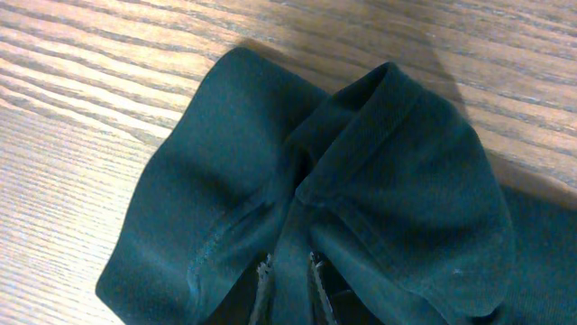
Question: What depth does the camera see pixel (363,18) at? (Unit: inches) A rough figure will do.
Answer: 6 in

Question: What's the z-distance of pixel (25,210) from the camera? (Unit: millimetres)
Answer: 185 mm

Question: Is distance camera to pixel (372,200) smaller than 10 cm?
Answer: No

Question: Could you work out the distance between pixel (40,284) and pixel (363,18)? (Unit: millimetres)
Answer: 259 mm

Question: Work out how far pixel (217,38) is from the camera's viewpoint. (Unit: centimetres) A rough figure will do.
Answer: 15 cm

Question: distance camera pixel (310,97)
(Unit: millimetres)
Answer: 147 mm

